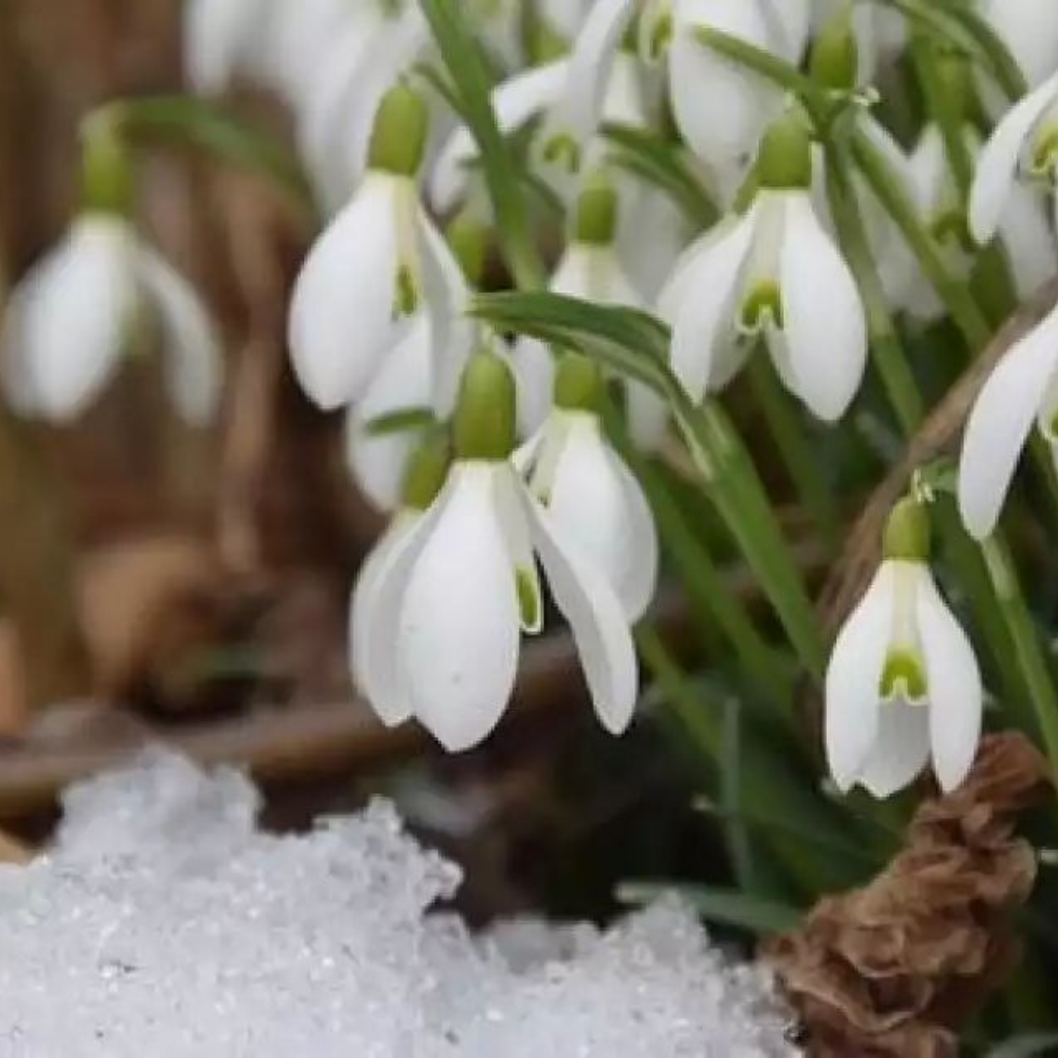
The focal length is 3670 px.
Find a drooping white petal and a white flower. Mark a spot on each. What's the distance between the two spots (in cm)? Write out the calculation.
Drooping white petal: pixel (460, 614), depth ≈ 28.4 cm
White flower: pixel (485, 589), depth ≈ 28.4 cm
Difference in the image plane ≈ 0.3 cm
Depth difference = 28.4 - 28.4 = 0.0 cm
Straight-line distance = √(difference in the image plane² + depth difference²) = √(0.3² + 0.0²) = 0.3 cm
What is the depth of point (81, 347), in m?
0.376
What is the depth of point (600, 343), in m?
0.297
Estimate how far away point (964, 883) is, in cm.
30.0
